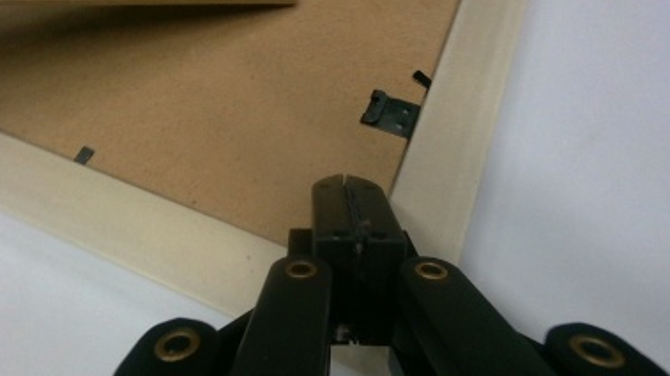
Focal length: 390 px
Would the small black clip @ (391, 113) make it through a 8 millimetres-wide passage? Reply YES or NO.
NO
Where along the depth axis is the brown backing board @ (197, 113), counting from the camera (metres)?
0.154
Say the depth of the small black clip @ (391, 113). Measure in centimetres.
14.4
